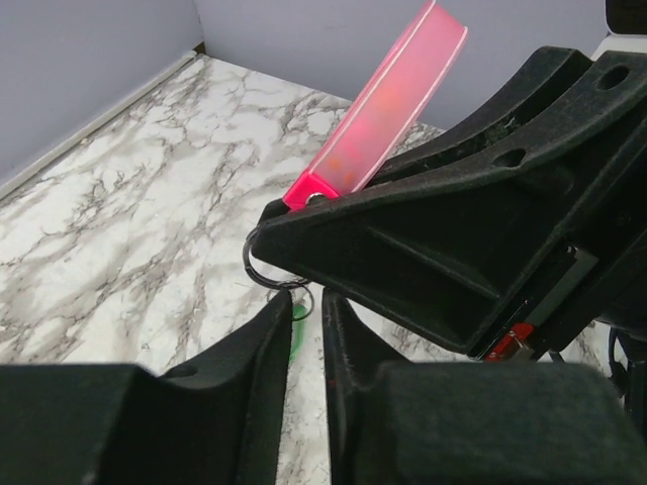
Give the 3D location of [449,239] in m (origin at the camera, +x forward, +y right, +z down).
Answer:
(0.129, 0.040, -0.003)

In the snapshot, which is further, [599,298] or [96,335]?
[96,335]

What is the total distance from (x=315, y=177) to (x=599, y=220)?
0.087 metres

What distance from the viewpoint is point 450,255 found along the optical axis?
13.2 cm

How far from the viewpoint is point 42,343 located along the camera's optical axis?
380 mm

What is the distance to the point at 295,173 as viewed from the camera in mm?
523

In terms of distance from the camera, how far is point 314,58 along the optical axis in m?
0.646

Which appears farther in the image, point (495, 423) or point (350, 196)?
point (350, 196)

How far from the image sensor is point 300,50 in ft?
2.126

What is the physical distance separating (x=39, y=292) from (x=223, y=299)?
0.642 ft

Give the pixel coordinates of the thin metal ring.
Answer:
[255,274]

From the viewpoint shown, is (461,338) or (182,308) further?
(182,308)

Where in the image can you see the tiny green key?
(297, 341)

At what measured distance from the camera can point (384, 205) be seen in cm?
12.2

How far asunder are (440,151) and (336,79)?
572 mm

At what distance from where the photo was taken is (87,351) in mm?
376

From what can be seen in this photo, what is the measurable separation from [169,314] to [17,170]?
0.328 meters

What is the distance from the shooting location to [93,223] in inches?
18.45

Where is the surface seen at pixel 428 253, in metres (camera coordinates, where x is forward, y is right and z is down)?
(0.128, 0.033, 0.002)
